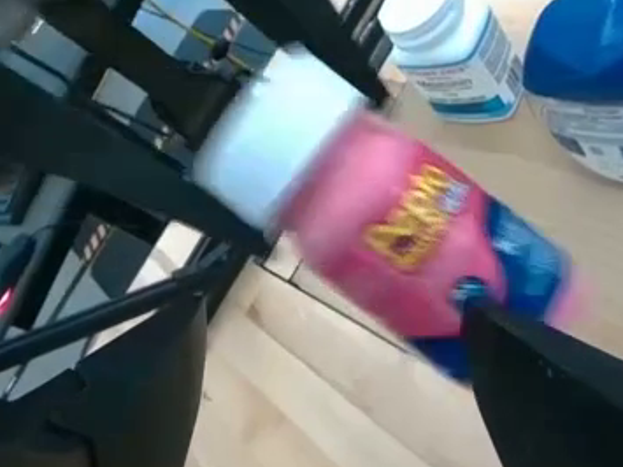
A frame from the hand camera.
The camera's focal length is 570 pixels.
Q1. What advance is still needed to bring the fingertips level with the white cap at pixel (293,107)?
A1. Estimated 0.013 m.

